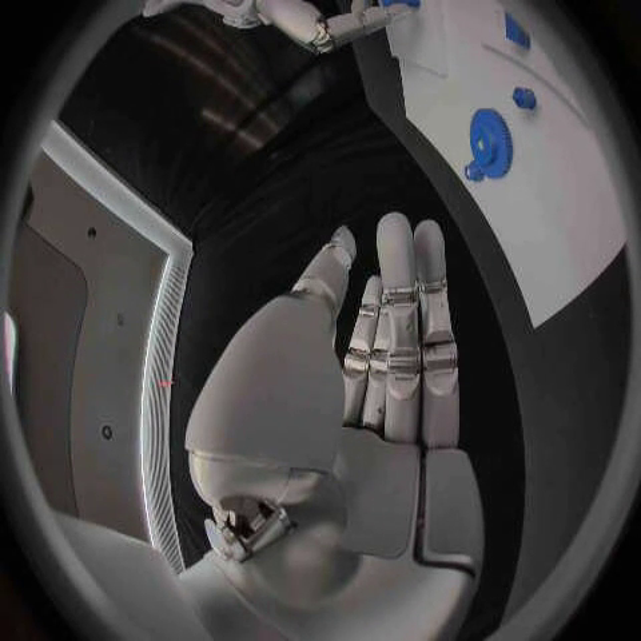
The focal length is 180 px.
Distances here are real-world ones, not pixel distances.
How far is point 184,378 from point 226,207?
1.133 m

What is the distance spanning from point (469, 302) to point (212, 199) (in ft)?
5.516

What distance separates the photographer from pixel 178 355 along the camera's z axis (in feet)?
3.952

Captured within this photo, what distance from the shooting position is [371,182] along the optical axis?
807 mm

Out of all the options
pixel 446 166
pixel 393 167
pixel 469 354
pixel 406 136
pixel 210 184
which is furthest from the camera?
pixel 210 184

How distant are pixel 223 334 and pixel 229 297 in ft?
0.630

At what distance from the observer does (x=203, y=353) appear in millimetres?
1073

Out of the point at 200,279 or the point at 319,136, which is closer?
the point at 319,136

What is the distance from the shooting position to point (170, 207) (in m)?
1.081

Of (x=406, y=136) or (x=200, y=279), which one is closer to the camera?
(x=406, y=136)

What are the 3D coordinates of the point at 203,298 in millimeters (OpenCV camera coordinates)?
(-894, -134, 1180)

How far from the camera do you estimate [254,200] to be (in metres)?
1.139

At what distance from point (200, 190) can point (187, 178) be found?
13.5 centimetres

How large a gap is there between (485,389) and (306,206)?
1.031 m

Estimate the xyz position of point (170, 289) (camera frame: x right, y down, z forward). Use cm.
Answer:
(-130.1, -21.6, 121.3)

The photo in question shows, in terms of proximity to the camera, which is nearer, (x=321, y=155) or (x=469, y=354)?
(x=469, y=354)

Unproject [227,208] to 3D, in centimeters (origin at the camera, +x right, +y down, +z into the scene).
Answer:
(-79.5, -73.8, 127.8)

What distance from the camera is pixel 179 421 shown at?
1077 mm

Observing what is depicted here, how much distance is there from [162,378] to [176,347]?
9.53 inches

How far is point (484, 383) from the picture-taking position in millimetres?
398

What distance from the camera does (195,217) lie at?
124.7 cm

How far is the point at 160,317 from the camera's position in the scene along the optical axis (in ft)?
3.716

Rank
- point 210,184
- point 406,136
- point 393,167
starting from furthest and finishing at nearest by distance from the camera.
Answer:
point 210,184 → point 393,167 → point 406,136
